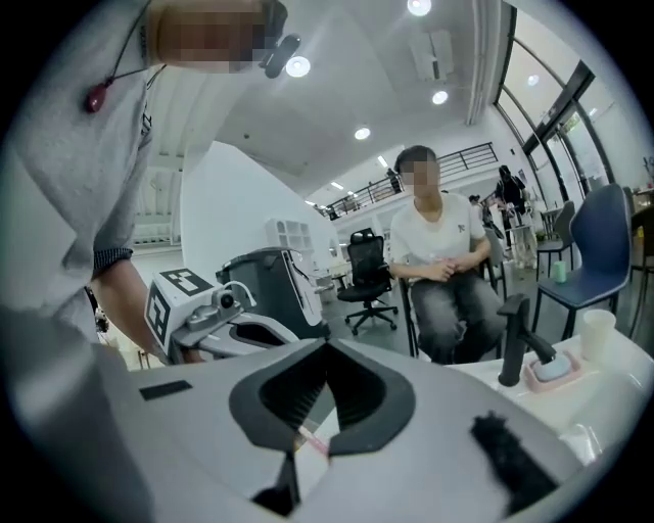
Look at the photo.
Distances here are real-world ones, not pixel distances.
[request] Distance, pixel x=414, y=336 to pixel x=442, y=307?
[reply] 387 millimetres
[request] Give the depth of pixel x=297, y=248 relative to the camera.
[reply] 3055 millimetres
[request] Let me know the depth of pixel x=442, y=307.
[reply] 538 millimetres
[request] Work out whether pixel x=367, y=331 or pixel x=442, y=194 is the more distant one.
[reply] Pixel x=367, y=331
